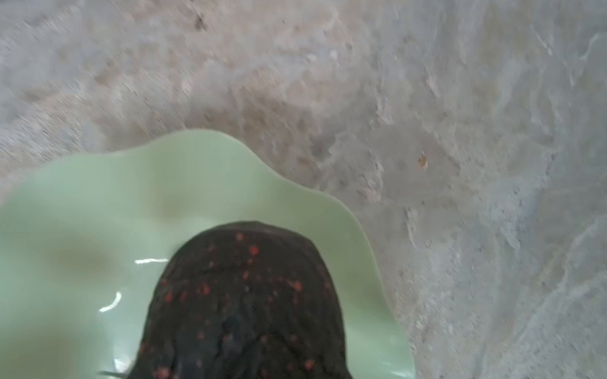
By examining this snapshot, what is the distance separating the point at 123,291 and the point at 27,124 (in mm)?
115

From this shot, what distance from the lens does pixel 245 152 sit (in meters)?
0.15

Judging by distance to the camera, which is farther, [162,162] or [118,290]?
[118,290]

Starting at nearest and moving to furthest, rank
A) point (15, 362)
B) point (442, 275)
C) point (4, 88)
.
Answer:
point (15, 362) < point (4, 88) < point (442, 275)

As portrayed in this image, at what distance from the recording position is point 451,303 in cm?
24.1

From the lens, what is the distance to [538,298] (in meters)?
0.26

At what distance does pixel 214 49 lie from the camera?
20.4cm

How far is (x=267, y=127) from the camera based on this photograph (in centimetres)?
21.2

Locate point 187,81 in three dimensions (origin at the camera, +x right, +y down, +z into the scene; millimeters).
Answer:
(-77, -66, 199)

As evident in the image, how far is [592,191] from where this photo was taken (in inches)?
10.58

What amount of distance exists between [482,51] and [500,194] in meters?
0.10

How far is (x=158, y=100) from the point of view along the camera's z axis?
19.5cm

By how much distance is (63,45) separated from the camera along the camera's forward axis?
0.594 ft

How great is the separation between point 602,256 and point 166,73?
0.34 metres

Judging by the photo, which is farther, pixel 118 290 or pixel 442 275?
pixel 442 275

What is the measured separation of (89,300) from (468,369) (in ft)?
0.84

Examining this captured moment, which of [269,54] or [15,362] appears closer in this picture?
[15,362]

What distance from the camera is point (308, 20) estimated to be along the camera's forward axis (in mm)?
219

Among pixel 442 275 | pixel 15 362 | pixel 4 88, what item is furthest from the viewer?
pixel 442 275

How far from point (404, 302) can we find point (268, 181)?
137mm

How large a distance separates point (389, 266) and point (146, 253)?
160mm

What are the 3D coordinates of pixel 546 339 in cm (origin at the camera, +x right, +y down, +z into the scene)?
(17.1, 10.0, 25.8)

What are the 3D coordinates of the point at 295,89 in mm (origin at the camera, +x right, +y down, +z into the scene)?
(-7, -63, 217)
